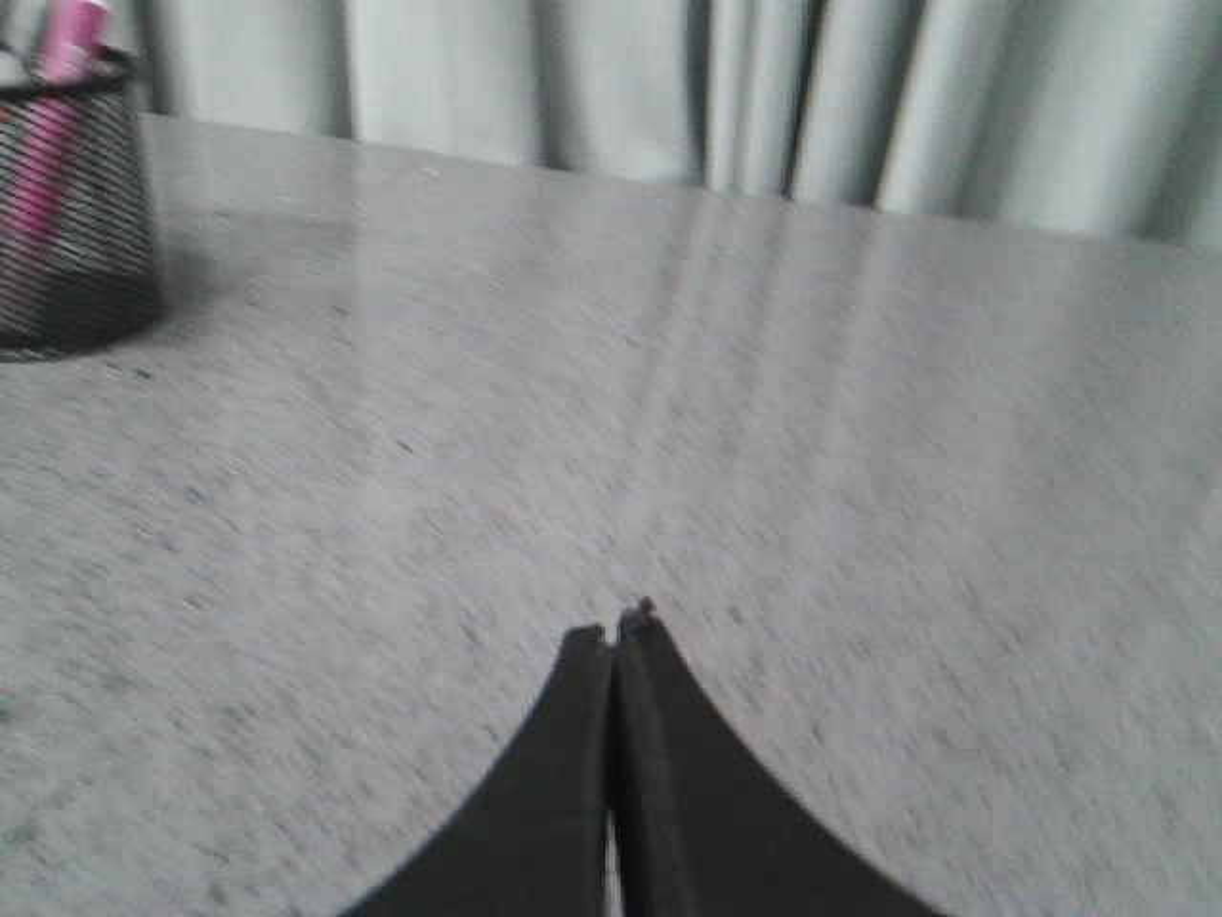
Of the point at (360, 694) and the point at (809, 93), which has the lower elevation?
The point at (360, 694).
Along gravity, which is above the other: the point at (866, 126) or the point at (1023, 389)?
The point at (866, 126).
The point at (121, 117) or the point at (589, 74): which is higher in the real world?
The point at (121, 117).
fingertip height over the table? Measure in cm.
7.5 centimeters.
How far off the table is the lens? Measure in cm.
16.2 centimeters.
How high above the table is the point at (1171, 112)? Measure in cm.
6.9 centimeters.
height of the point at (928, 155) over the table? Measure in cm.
3.0 centimeters.
